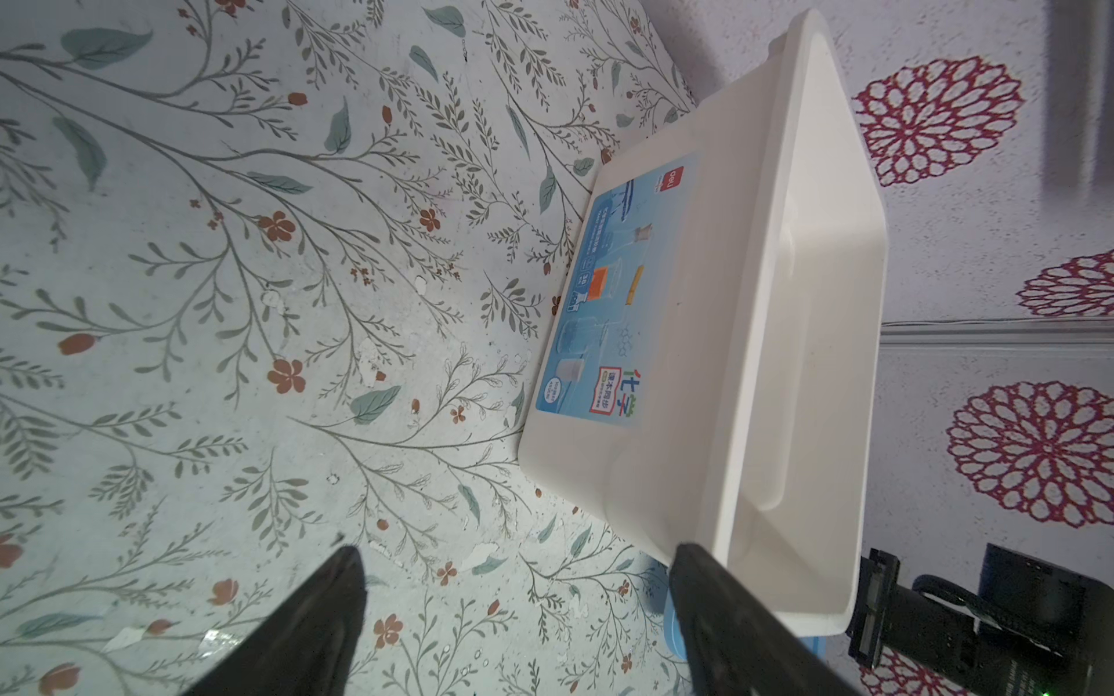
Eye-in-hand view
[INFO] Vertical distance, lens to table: 9.8 inches
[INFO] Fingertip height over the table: 6.9 inches
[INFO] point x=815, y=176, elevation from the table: 5.6 inches
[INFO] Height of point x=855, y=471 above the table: 6.7 inches
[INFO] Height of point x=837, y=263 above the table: 5.6 inches
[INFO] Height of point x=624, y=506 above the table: 4.6 inches
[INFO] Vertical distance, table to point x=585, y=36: 0.0 inches
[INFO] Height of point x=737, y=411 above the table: 6.8 inches
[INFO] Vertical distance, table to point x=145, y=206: 0.0 inches
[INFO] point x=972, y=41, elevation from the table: 8.5 inches
